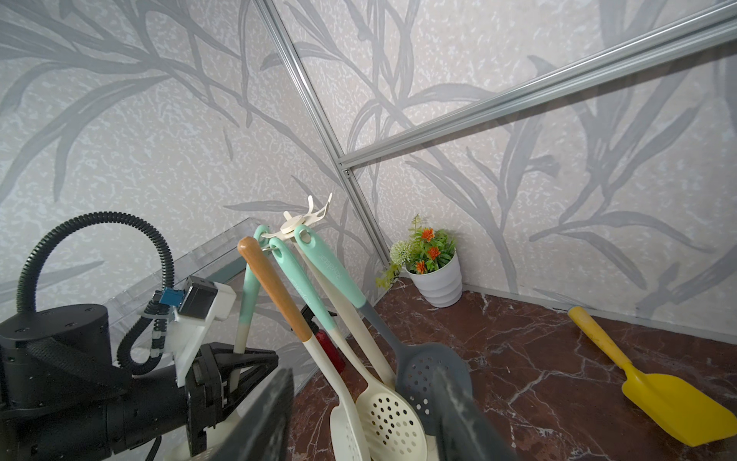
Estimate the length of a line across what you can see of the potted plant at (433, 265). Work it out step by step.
Physical size ≈ 17.8 cm
Edges: (391, 247), (460, 277)
Size in pixels = √((460 − 391)² + (277 − 247)²) = 75 px
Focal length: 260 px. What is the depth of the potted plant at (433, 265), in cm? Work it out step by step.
Distance from the camera = focal length × physical size ÷ size in pixels = 260 × 17.8 ÷ 75 = 61.7 cm
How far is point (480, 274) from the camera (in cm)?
65.3
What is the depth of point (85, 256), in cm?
48.5
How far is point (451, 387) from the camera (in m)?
0.081
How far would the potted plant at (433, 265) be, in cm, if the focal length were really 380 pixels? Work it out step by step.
Distance from the camera = focal length × physical size ÷ size in pixels = 380 × 17.8 ÷ 75 = 90.2 cm
